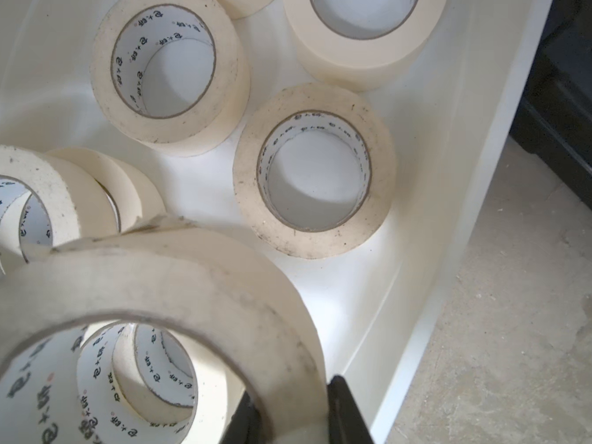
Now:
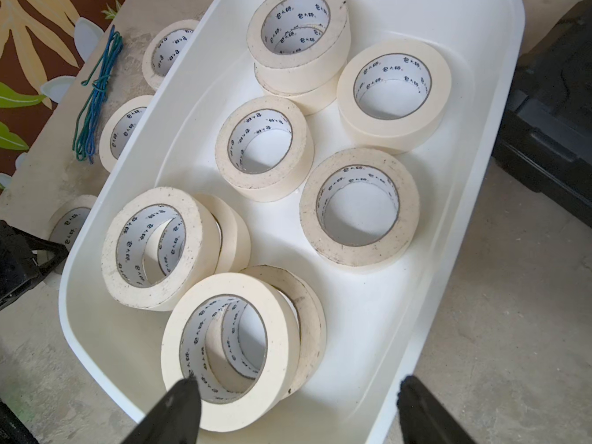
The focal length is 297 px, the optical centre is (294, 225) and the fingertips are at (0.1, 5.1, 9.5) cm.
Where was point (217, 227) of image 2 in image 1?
[109, 203]
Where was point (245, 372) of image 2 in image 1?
[174, 397]
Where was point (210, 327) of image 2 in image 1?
[117, 346]
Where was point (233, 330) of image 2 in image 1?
[154, 338]
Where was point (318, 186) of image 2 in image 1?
[258, 143]
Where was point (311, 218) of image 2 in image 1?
[250, 192]
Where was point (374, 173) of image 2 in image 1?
[336, 123]
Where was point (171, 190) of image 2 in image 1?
[14, 151]
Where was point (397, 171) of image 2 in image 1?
[370, 123]
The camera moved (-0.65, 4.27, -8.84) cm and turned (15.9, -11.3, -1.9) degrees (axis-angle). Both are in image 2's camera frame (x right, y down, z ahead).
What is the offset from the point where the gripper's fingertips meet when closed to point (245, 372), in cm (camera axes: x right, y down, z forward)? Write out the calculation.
In image 1: (174, 397)
Lens distortion: small
Corrected for the turn = (174, 397) rotated by (-15.9, 11.3, 1.9) degrees = (211, 509)
Disparity in y = 509 - 372 = 137 px
Pixels from centre = 509 - 225 = 284 px
Depth = (focal length * move down - pixels from centre * move ahead) / disparity = (297 * 4.27 - 284 * (-8.84)) / 137 = (1268.19 - (-2510.56)) / 137 = 3778.75 / 137 = 27.6 cm
Right of the camera ≈ -4.5 cm
Down from the camera ≈ 12.7 cm
Offset = (right, down, depth) - fingertips = (-4.5, 12.7, 27.6) - (0.1, 5.1, 9.5) = (-4.6, 7.6, 18.1) cm
Would closing now pinch that exact spot? no
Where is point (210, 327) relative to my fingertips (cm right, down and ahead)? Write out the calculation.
In image 1: (117, 346)
Lens distortion: small
Corrected for the turn = (117, 346) rotated by (-15.9, 11.3, 1.9) degrees = (163, 432)
Disparity in y = 432 - 327 = 105 px
Pixels from centre = 432 - 225 = 207 px
Depth = (focal length * move down - pixels from centre * move ahead) / disparity = (297 * 4.27 - 207 * (-8.84)) / 105 = (1268.19 - (-1829.88)) / 105 = 3098.07 / 105 = 29.5 cm
Right of the camera ≈ -8.3 cm
Down from the camera ≈ 9.5 cm
Offset = (right, down, depth) - fingertips = (-8.3, 9.5, 29.5) - (0.1, 5.1, 9.5) = (-8.4, 4.4, 20.0) cm
Would closing now pinch that exact spot? no
